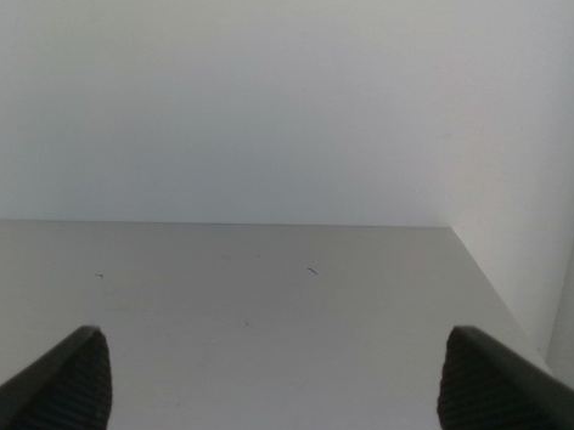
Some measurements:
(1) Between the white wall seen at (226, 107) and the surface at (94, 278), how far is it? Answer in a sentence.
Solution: It's about 229 mm.
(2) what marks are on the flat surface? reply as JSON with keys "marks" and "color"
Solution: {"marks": "a few small scattered specks and short thin marks", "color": "dark"}
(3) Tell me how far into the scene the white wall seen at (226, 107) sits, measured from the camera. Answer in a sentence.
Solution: It's roughly 598 mm from the lens.
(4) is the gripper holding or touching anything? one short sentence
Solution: No object is visible between the gripper's fingers, so it doesn't appear to be holding anything.
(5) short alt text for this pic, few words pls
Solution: Empty grey surface beside pale walls
